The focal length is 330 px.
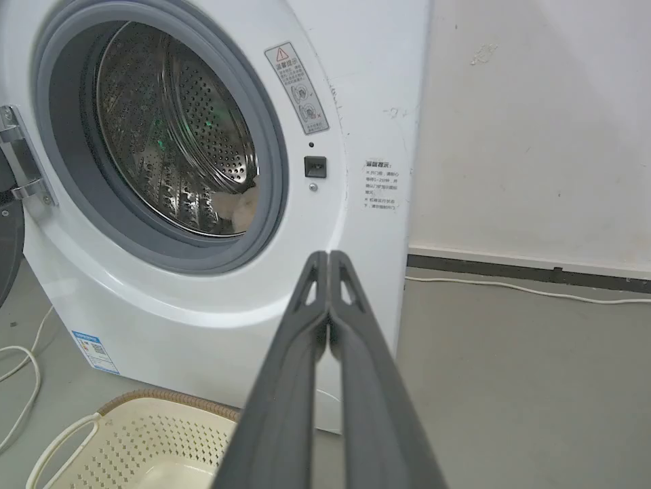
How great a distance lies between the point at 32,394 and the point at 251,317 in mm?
597

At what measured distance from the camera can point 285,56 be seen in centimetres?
29.1

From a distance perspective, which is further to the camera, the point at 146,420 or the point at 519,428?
the point at 519,428

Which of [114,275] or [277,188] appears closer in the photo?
[277,188]

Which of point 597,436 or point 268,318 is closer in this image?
point 268,318

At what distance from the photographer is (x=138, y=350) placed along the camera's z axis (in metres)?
0.590

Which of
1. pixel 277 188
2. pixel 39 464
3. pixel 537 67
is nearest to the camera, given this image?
pixel 277 188

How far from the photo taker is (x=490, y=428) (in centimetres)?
58.8

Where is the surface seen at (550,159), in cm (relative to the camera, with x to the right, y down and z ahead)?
(50.8, -19.1, 74.5)

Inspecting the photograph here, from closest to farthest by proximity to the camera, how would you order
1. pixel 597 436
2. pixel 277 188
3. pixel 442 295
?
pixel 277 188
pixel 597 436
pixel 442 295

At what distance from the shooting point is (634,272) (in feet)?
2.647

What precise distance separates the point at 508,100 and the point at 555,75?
0.303 ft

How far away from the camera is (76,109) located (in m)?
0.433

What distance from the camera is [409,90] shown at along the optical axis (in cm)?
26.3

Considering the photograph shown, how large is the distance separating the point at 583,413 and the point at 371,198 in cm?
61.8

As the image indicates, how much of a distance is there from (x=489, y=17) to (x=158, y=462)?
102.0cm

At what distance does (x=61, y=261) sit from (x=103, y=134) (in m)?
0.212

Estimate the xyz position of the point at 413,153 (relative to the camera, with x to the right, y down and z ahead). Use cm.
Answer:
(7.6, -7.9, 28.8)

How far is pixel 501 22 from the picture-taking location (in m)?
0.649

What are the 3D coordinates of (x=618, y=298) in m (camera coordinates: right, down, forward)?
(0.729, 0.134, 0.817)

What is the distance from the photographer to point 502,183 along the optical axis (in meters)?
0.800

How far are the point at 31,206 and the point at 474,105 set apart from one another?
845mm

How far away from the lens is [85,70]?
1.343ft
